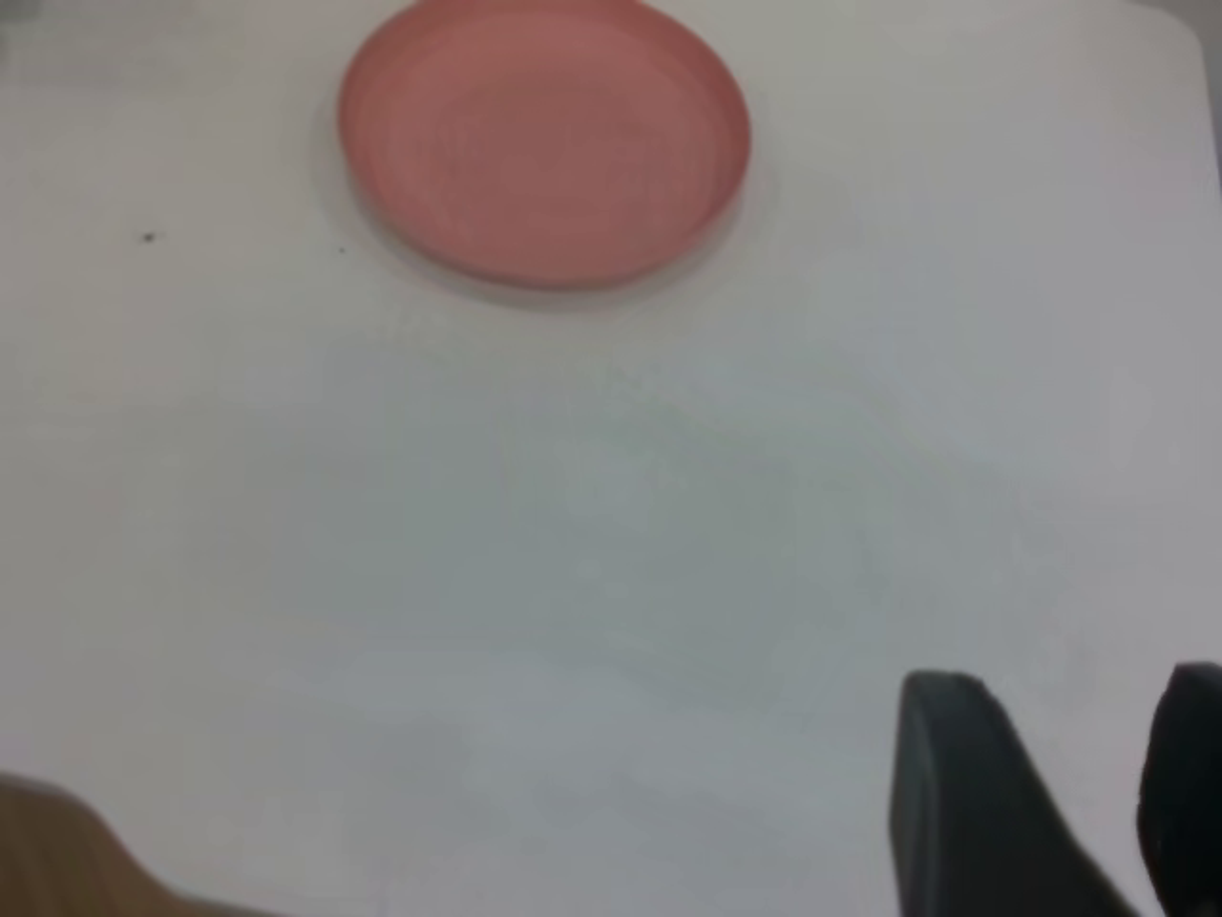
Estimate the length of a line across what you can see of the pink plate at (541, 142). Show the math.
Actual size ~ 20.1 cm
Edges: (344, 144), (749, 144)
Size in pixels = 749 - 344 = 405 px
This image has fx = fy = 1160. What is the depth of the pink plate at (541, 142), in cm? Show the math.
Depth = focal length * actual size / size in pixels = 1160 * 20.1 / 405 = 57.6 cm
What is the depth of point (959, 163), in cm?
61.2
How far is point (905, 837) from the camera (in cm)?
11.9
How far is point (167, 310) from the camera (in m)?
0.52
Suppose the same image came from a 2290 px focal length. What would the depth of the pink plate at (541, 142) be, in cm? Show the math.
Depth = focal length * actual size / size in pixels = 2290 * 20.1 / 405 = 113.7 cm
